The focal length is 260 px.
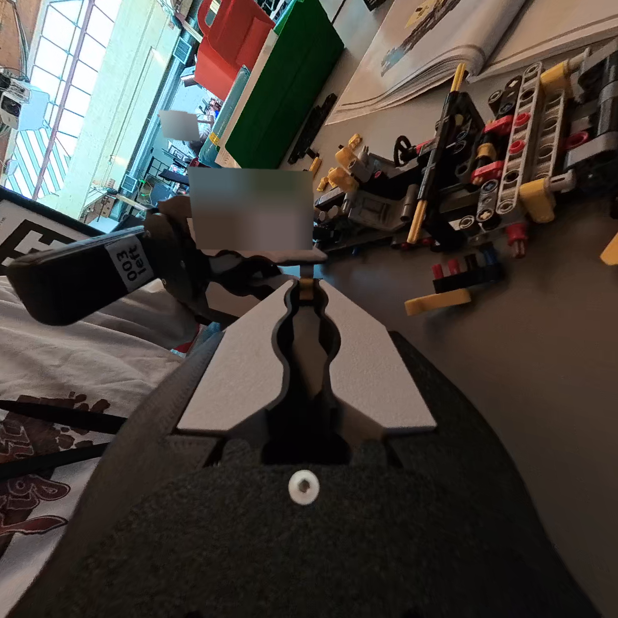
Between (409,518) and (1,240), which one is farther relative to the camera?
(1,240)

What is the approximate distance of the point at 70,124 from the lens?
4.428 m

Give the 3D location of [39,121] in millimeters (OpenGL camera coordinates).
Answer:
(-3510, 2440, -3380)

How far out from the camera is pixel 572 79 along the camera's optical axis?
0.401 feet

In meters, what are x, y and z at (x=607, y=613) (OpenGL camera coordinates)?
(0.087, -0.089, -0.076)

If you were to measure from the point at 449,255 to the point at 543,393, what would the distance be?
8.6 centimetres

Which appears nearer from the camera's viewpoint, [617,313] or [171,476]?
[171,476]

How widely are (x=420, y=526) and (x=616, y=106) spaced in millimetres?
155

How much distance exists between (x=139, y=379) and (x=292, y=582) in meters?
0.336

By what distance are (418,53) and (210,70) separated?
1339 millimetres

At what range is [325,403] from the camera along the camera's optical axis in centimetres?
19.1

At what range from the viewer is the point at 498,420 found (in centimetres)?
11.1

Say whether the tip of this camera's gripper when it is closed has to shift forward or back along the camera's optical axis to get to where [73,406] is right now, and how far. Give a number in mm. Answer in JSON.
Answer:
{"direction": "forward", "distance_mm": 97}

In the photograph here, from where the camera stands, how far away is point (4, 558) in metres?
0.164

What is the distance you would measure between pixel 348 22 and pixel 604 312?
0.690 m

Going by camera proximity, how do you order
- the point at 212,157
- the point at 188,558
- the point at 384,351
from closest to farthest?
1. the point at 188,558
2. the point at 384,351
3. the point at 212,157

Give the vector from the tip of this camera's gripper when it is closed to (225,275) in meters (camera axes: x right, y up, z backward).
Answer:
(-0.068, 0.012, -0.060)

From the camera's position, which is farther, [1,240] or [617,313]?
[1,240]

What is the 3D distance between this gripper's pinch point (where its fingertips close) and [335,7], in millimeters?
849

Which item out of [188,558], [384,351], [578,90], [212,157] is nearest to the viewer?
[188,558]

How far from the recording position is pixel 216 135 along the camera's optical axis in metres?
0.991

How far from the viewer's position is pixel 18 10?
305.4 centimetres

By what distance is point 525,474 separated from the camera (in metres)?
0.099

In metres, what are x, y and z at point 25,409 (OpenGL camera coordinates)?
(-0.235, -0.084, -0.215)

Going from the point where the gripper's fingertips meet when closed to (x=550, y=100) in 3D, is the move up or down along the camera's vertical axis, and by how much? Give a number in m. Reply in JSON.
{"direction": "up", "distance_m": 0.087}

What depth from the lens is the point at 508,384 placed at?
0.113 m

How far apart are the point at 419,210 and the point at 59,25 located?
22.116 ft
